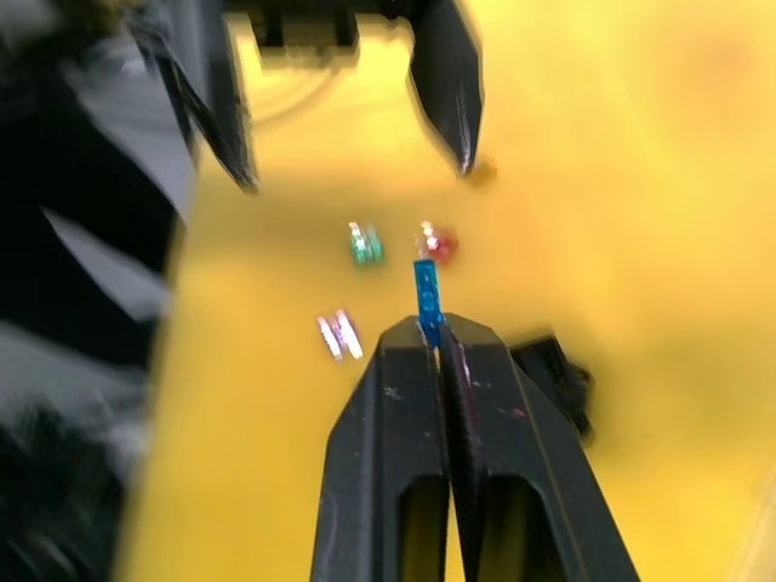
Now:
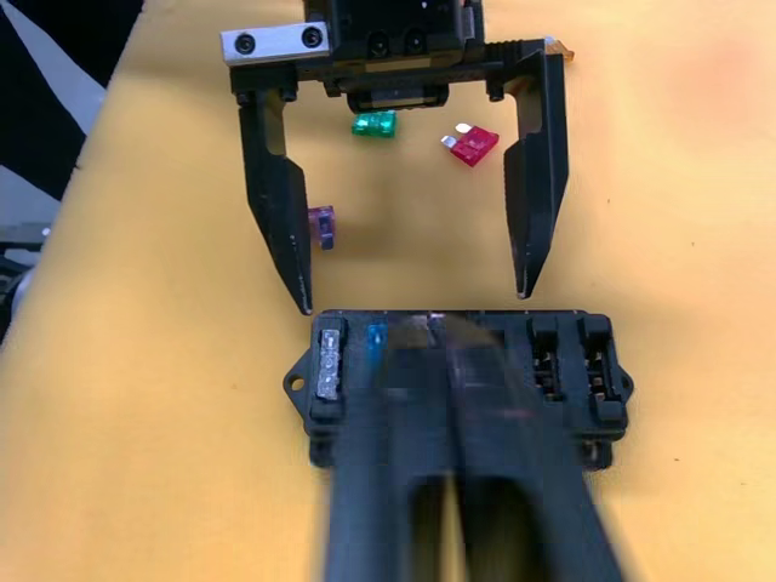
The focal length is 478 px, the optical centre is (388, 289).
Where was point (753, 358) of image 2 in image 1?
[680, 338]
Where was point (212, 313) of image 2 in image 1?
[280, 404]
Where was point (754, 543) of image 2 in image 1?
[714, 472]
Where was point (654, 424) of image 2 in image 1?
[620, 405]
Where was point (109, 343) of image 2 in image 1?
[210, 444]
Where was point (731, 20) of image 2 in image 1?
[603, 101]
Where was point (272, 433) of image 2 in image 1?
hidden
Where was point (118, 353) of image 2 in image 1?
[218, 450]
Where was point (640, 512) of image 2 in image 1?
[626, 471]
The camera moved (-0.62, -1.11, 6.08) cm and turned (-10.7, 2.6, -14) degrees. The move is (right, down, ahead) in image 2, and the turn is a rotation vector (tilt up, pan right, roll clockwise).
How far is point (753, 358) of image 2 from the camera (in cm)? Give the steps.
Same point in image 1: (680, 338)
Lens distortion: small
Corrected for the turn = (680, 338) rotated by (10.7, -2.6, 14) degrees = (638, 313)
Disparity in x = 638 − 753 = -115 px
Pixels from centre = 638 − 388 = 250 px
Depth = (focal length × move right − pixels from centre × move ahead) ÷ disparity = (478 × (-0.62) − 250 × 6.08) ÷ (-115) = (-296.36 − 1520) ÷ (-115) = -1816.36 ÷ (-115) = 15.8 cm
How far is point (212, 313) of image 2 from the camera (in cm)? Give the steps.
Same point in image 1: (280, 404)
Lens distortion: small
Corrected for the turn = (280, 404) rotated by (10.7, -2.6, 14) degrees = (246, 283)
Disparity in x = 246 − 212 = 34 px
Pixels from centre = 246 − 388 = -142 px
Depth = (focal length × move right − pixels from centre × move ahead) ÷ disparity = (478 × (-0.62) − (-142) × 6.08) ÷ 34 = (-296.36 − (-863.36)) ÷ 34 = 567 ÷ 34 = 16.7 cm
